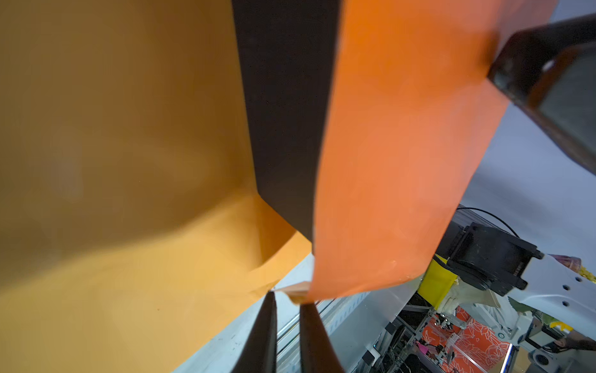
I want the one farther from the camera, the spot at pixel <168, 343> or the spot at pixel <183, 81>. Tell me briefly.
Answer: The spot at pixel <168, 343> sits farther back.
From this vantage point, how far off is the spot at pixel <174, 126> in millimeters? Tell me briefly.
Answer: Depth: 85 mm.
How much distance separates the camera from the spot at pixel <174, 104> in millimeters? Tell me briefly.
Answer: Approximately 82 mm.
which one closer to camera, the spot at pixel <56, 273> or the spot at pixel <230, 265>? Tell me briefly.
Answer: That would be the spot at pixel <56, 273>.
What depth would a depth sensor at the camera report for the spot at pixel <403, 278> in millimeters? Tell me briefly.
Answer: 152 mm or so.
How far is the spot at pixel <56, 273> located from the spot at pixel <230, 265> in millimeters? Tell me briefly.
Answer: That's roughly 79 mm.
